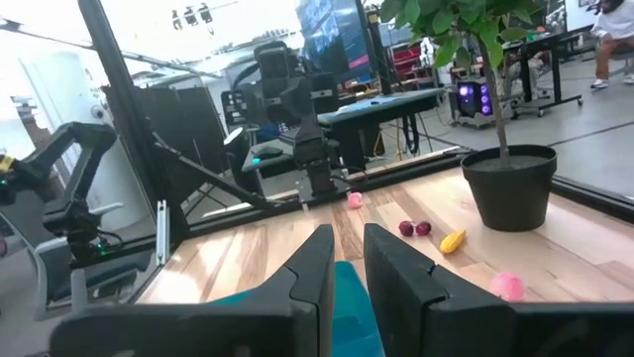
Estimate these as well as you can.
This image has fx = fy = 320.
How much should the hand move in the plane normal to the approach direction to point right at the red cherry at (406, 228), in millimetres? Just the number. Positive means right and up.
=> (131, -199)
